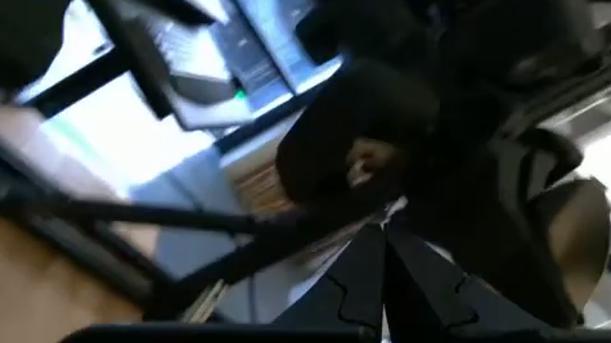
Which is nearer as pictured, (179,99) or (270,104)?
(179,99)

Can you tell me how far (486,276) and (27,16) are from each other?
0.419 meters

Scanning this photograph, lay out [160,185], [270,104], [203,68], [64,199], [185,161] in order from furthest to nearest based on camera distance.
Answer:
1. [270,104]
2. [185,161]
3. [160,185]
4. [203,68]
5. [64,199]

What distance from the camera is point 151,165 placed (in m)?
2.655

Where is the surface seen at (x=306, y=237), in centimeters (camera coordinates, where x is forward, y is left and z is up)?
(54.4, -0.3, -8.5)

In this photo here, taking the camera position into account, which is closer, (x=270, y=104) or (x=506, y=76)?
(x=506, y=76)

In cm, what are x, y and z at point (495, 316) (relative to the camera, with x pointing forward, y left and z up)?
(5.8, -2.8, -2.1)

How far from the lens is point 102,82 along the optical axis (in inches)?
55.26

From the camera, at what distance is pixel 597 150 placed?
9.048 feet

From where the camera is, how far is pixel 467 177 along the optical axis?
184 millimetres

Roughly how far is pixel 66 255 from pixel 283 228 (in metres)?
0.254

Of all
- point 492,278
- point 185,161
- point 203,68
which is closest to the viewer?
point 492,278

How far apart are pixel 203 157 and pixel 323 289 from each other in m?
3.572

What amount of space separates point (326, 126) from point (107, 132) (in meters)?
2.491

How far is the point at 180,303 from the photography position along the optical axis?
22.78 inches

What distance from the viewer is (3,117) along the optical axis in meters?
0.523

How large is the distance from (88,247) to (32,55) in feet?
0.800

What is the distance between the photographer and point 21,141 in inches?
20.75

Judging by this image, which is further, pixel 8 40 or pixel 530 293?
pixel 8 40

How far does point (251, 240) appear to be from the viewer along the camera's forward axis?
1.836 feet

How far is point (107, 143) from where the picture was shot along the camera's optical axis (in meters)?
2.339

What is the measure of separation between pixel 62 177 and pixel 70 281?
137 millimetres

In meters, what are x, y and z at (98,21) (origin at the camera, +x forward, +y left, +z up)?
(0.856, 0.409, 0.299)
